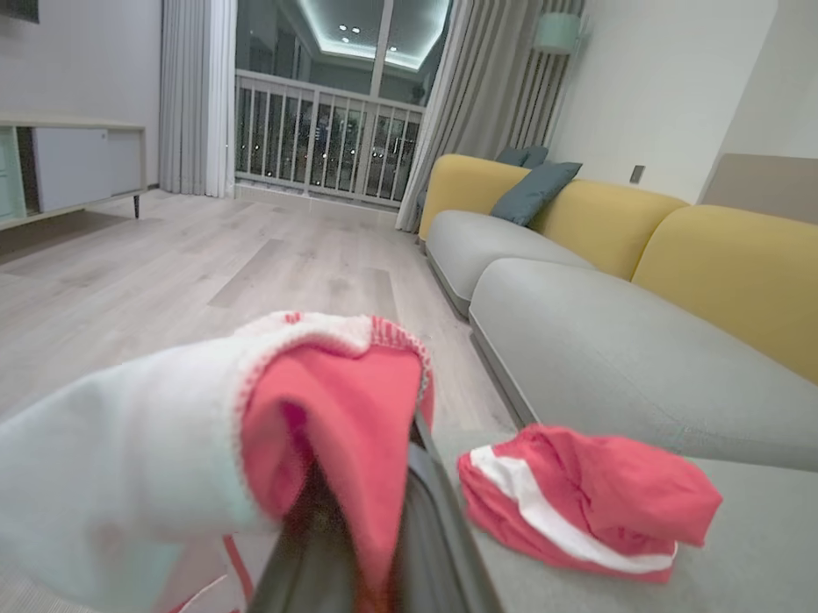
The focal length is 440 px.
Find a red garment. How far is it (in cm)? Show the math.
Pixel: (591, 501)
Endpoints: (574, 567), (597, 437)
Span in the image = sqrt((597 - 574)^2 + (567 - 437)^2) = 132 px
Physical span ≈ 9.9 cm
Distance = focal length * physical span / span in the image = 440 * 9.9 / 132 = 33.0 cm
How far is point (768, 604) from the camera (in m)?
0.332
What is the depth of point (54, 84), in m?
2.238
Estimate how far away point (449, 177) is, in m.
2.993
